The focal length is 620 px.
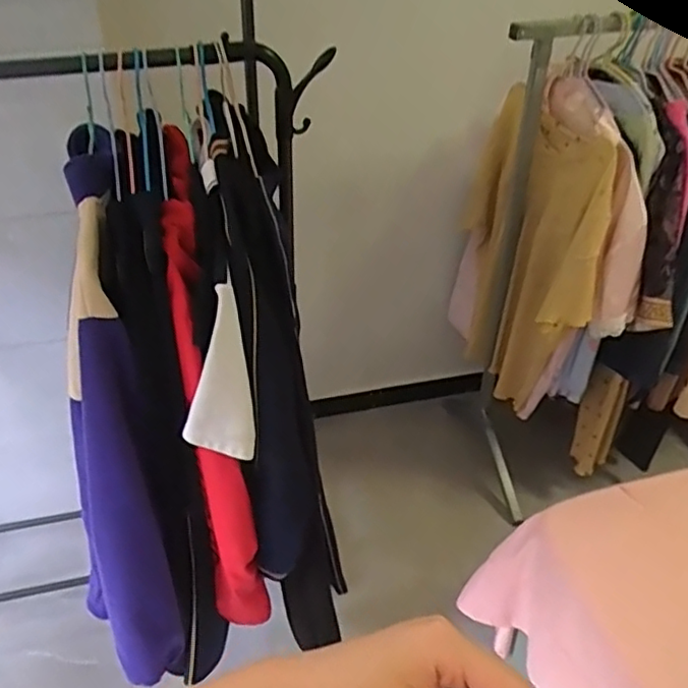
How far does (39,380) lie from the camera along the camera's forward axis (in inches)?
59.44

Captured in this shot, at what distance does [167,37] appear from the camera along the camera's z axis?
3.467ft

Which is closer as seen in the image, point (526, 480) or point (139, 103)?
point (139, 103)

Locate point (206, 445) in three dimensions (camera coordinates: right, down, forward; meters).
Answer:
(-0.182, 0.133, 0.806)

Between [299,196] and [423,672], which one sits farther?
[299,196]

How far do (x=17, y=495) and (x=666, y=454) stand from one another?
6.147ft

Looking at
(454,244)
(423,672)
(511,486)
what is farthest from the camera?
(454,244)

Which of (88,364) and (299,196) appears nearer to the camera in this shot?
(88,364)

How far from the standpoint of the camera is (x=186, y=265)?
75.6cm

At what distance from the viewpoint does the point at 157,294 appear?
0.757 m

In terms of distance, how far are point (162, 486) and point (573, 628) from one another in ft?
2.335

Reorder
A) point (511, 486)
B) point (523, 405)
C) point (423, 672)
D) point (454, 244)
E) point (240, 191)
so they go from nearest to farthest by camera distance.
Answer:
point (423, 672), point (240, 191), point (523, 405), point (511, 486), point (454, 244)

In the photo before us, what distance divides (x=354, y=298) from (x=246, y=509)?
111.0 cm

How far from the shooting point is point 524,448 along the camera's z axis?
1.742 m

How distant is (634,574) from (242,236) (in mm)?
837

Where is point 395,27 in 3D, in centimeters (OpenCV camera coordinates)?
(11.4, -71.2, 140.8)

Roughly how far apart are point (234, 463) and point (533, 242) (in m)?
0.863

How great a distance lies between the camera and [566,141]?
1.265 m

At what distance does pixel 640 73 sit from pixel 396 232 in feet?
2.617

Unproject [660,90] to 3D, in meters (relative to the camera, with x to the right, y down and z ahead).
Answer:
(0.580, -0.468, 1.185)

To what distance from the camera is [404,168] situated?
1.760 m

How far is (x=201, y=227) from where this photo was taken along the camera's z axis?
759mm

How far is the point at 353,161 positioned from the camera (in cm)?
165.0
